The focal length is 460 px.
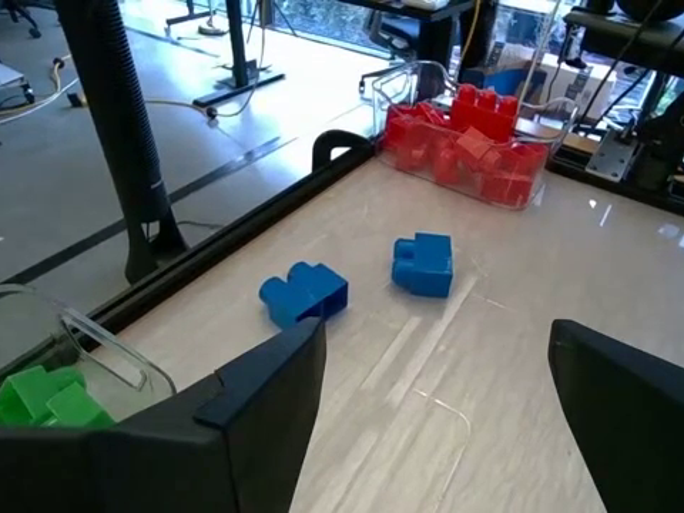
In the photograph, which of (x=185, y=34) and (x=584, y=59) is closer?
(x=584, y=59)

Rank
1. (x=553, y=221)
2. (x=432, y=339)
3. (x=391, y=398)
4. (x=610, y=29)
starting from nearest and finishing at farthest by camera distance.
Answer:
(x=391, y=398) < (x=432, y=339) < (x=553, y=221) < (x=610, y=29)

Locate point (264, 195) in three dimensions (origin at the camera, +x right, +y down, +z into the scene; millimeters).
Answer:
(-350, -278, 2169)

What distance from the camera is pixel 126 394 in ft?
1.219

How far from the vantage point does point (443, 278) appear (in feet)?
1.443

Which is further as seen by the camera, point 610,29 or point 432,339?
point 610,29

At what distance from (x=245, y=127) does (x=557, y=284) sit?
2471 mm

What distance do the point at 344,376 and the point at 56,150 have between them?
251.4 centimetres

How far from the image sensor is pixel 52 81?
3029 millimetres

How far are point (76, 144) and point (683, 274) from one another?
8.692ft

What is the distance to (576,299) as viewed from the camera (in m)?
0.460

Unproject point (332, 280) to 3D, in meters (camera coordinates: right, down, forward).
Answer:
(-0.007, 0.022, 0.425)

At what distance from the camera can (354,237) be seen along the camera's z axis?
531 mm

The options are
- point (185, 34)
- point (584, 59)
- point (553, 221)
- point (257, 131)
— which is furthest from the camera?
point (185, 34)

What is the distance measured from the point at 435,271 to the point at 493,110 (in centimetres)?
33.4

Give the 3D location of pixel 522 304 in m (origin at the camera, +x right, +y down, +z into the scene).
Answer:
(0.183, 0.049, 0.453)

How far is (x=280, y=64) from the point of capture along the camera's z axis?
3.476 m

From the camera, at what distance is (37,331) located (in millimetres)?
387

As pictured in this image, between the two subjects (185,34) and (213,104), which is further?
(185,34)

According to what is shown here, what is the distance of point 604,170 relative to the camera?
64.3 centimetres

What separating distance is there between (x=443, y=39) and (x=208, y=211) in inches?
53.86

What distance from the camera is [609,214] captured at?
585 mm

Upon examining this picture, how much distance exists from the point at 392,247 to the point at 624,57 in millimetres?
698
